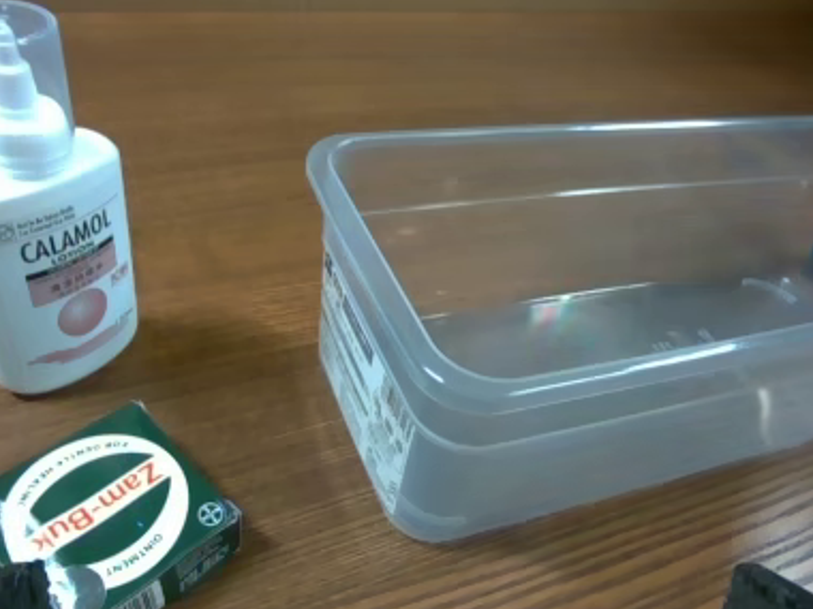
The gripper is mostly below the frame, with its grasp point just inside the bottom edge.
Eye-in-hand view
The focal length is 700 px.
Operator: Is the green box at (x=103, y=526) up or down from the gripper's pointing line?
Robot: Move the gripper down.
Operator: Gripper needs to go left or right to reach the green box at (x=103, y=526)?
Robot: Looks like left.
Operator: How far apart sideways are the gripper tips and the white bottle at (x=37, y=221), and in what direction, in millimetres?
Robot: Roughly 113 mm to the left.
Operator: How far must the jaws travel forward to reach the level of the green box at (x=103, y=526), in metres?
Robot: 0.095 m or so.
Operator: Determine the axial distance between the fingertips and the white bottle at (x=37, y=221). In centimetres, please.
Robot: 14.5 cm.
